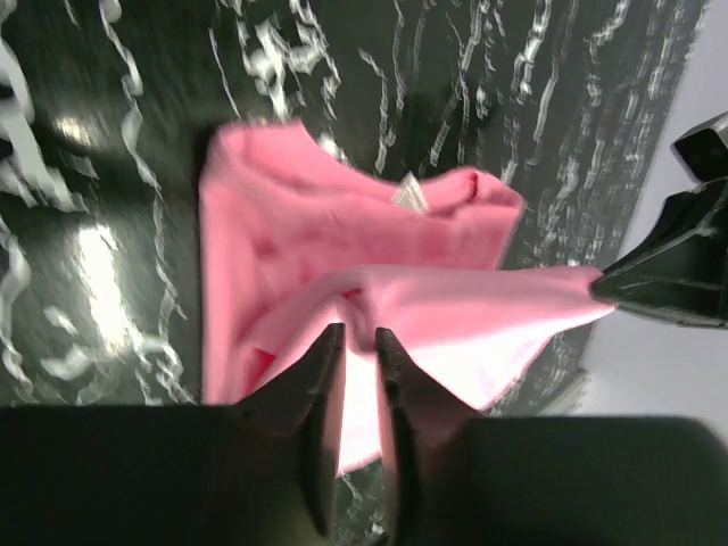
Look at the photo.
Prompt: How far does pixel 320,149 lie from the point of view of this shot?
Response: 22.8 centimeters

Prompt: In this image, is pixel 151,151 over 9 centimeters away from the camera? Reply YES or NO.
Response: YES

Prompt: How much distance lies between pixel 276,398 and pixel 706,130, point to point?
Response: 38.8 centimeters

